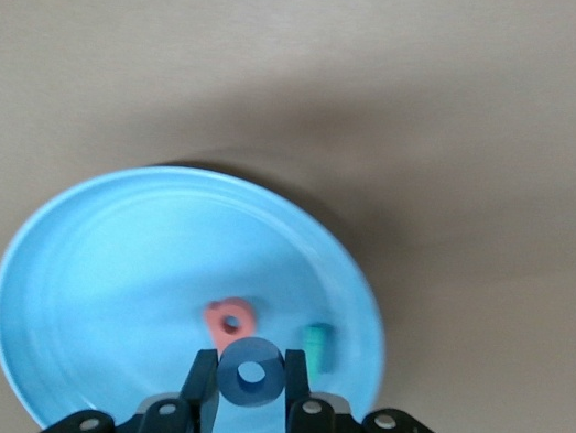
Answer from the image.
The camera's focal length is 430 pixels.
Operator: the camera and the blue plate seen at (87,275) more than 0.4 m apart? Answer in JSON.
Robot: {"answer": false}
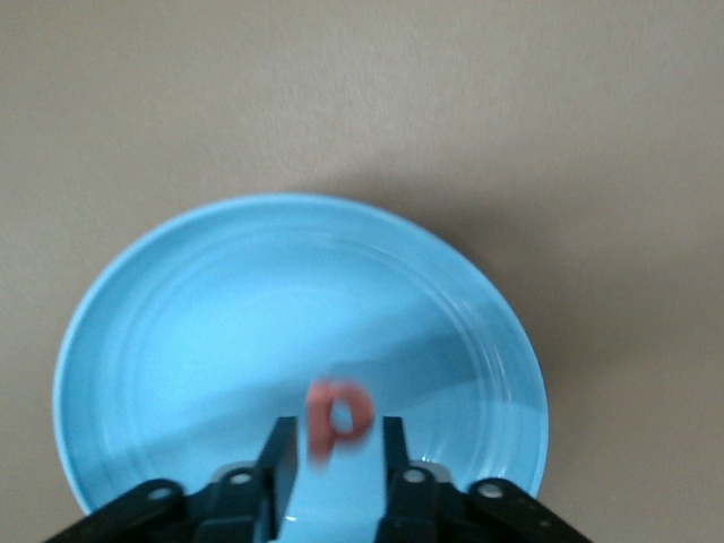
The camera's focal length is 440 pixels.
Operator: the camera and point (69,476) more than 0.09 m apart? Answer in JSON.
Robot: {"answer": true}
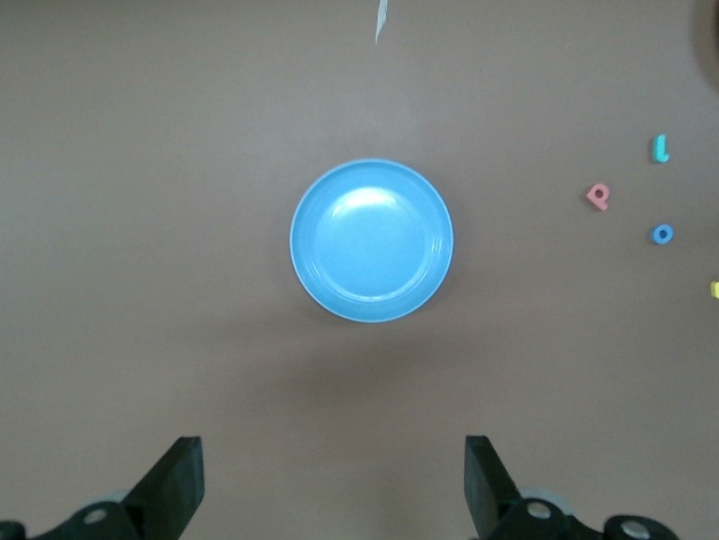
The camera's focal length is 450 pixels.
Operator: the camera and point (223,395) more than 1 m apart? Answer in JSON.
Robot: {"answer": false}
